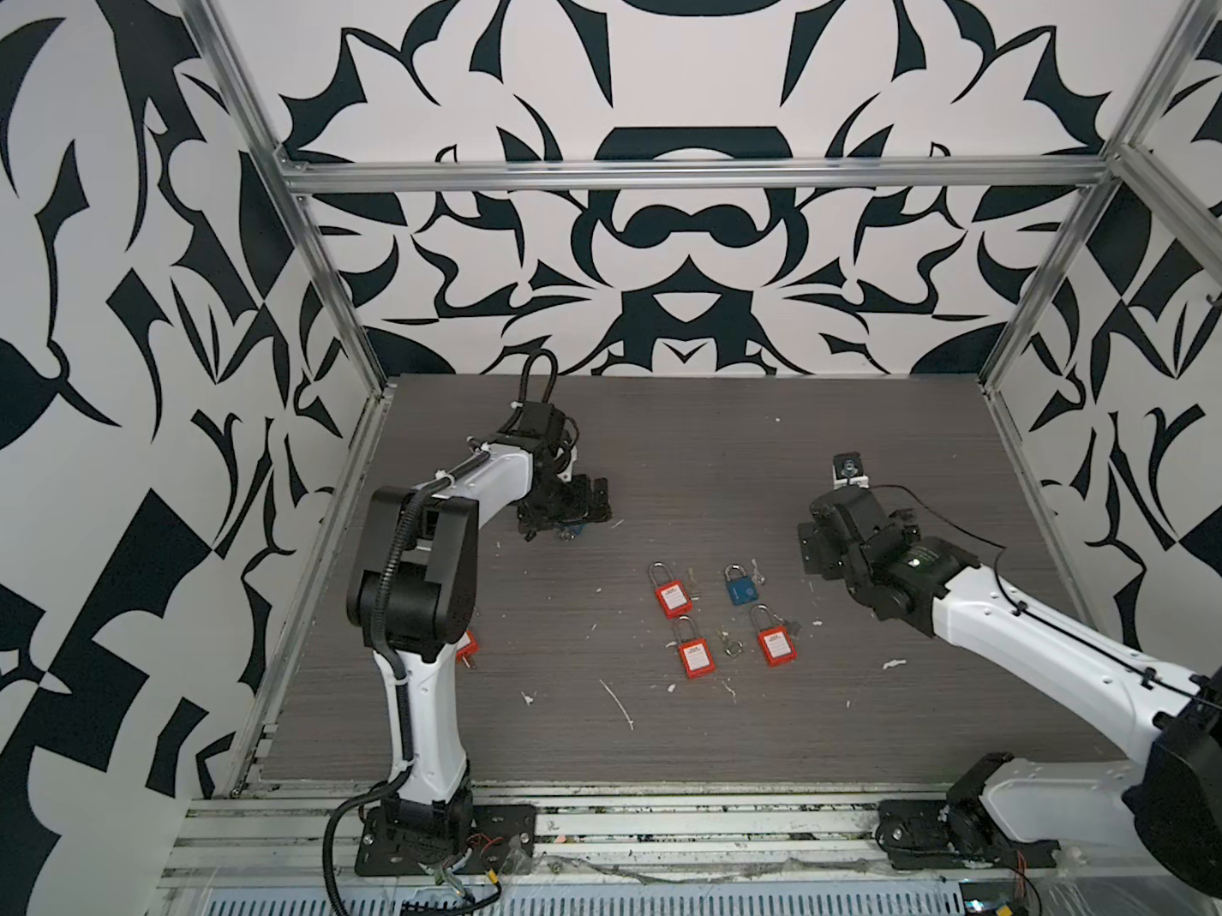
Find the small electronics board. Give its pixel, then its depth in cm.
(989, 907), 72.2 cm
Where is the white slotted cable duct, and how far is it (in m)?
(845, 901), 0.718 m
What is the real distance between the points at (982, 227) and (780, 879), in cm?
97.8
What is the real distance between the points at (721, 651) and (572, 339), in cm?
63.2
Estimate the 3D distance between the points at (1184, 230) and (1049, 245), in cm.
26.7
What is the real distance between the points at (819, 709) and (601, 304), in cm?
74.3
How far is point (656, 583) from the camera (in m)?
0.96
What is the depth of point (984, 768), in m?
0.68
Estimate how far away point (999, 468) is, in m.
1.14
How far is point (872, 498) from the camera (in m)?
0.65
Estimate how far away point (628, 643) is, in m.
0.91
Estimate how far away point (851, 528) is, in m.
0.65
